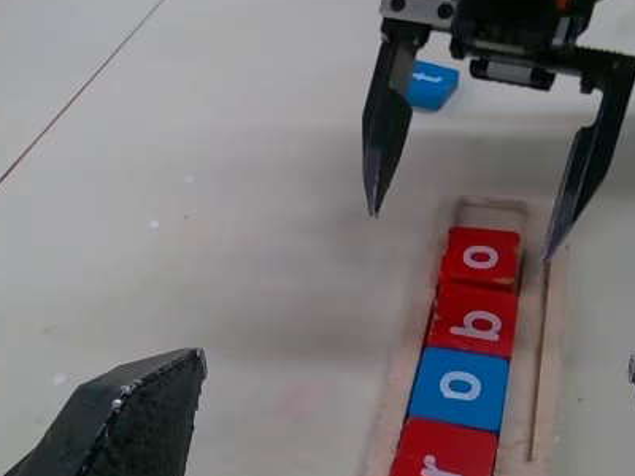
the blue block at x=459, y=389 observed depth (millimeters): 217
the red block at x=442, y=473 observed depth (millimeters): 197
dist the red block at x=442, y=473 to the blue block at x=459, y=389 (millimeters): 33
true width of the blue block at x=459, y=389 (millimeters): 30
